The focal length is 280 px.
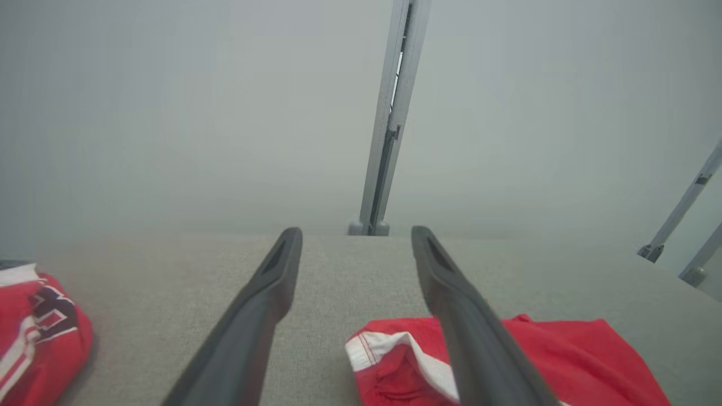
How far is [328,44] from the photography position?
0.542 m

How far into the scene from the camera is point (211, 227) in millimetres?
699

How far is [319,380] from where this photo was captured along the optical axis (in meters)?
0.228

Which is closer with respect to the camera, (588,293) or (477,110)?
(588,293)

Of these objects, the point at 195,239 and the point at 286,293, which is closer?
the point at 286,293

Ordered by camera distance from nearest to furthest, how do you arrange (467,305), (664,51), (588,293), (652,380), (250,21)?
1. (467,305)
2. (652,380)
3. (588,293)
4. (250,21)
5. (664,51)

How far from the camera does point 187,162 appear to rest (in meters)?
0.611

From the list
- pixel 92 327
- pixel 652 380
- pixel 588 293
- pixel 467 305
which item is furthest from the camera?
pixel 588 293

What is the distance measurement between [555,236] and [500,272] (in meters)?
0.607

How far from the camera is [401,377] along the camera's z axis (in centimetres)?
20.6

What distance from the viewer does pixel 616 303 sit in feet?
1.227

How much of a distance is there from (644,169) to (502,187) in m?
0.442

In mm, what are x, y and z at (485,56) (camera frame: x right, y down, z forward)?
(270, -346, 597)

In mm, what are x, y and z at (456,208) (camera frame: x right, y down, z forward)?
(267, -16, 780)

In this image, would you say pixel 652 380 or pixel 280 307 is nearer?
pixel 280 307

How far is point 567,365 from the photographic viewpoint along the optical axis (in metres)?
0.224

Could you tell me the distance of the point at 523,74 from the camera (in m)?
0.622

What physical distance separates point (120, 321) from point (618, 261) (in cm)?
75.6

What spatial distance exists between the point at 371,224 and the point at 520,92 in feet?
1.598

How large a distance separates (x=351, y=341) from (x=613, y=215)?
1026mm

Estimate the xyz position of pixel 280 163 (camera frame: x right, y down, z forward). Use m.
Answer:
(-0.189, -0.119, 0.643)

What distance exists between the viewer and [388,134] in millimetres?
663

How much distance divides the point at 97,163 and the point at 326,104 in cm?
51.9
